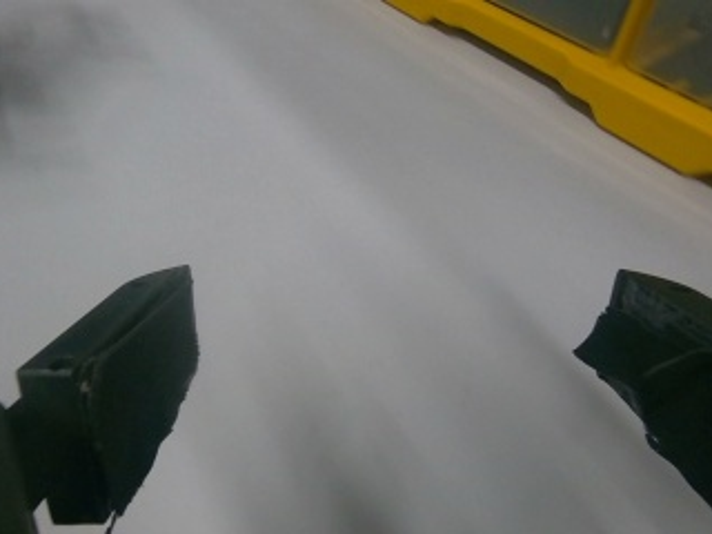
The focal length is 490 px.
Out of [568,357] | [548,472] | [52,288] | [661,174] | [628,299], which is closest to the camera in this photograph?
[628,299]

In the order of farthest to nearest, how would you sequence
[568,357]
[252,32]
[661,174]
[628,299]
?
1. [252,32]
2. [661,174]
3. [568,357]
4. [628,299]

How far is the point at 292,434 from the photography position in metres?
0.154

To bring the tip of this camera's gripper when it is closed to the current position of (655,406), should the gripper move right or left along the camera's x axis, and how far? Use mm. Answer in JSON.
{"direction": "right", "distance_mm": 41}

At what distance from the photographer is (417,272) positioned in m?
0.193

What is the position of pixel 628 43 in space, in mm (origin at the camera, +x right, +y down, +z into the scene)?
(128, -105, 227)

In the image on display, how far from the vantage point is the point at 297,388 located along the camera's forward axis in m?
0.163

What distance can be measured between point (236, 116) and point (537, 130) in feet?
0.520

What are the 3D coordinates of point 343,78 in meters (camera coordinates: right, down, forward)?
(-0.007, -0.110, 0.283)

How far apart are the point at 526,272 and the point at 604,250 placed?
0.035m

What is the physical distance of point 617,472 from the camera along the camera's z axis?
0.472ft

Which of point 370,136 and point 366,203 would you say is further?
point 370,136

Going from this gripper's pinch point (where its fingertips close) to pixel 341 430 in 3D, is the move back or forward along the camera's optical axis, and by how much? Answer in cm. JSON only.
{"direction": "forward", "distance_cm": 4.1}

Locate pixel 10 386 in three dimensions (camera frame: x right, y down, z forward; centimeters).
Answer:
(-12.1, 4.2, 16.6)

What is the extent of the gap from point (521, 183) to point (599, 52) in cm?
8.4

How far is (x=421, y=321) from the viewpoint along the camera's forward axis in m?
0.178

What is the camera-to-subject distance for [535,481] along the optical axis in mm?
143

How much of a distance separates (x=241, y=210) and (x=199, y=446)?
105 mm

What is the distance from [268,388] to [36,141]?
201 mm

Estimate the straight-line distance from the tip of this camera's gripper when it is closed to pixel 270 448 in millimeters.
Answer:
72

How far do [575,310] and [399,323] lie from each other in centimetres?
6.5

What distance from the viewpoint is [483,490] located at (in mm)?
142

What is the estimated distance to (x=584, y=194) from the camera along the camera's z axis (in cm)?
21.7

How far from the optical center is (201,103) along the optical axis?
272mm

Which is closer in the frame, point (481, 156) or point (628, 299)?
point (628, 299)

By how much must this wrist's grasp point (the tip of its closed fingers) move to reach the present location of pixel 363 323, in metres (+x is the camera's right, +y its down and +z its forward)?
(-0.004, 0.014, 0.066)

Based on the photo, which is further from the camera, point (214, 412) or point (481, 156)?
point (481, 156)
